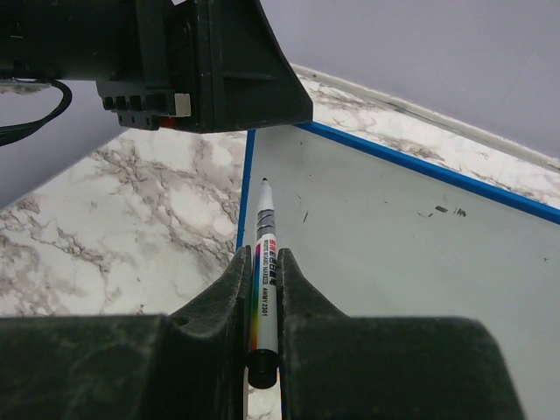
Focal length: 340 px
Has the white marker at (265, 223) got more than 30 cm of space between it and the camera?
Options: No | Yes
No
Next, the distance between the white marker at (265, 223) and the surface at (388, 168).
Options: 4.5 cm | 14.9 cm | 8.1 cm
8.1 cm
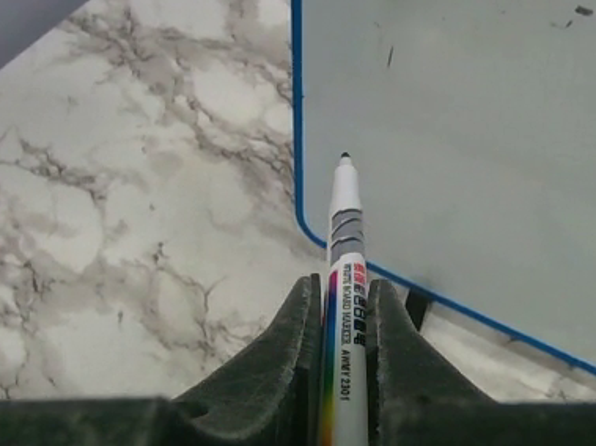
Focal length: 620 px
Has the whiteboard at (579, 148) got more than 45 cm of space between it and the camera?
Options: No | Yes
No
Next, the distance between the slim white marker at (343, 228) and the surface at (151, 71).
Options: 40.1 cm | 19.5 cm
40.1 cm
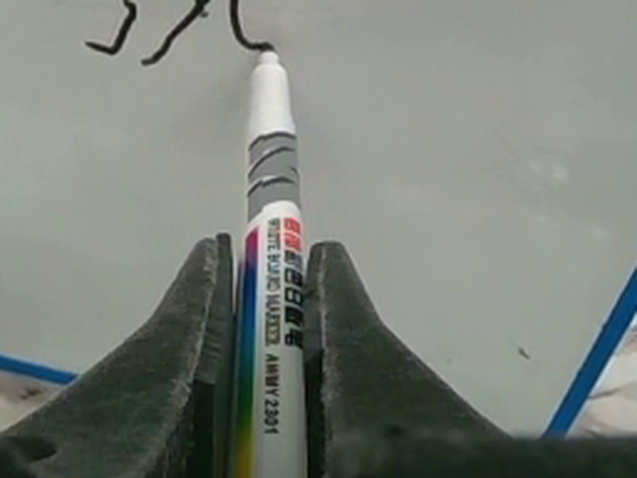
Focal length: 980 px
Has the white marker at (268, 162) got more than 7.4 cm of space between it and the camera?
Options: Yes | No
Yes
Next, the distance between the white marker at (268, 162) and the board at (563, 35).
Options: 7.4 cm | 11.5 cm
7.4 cm
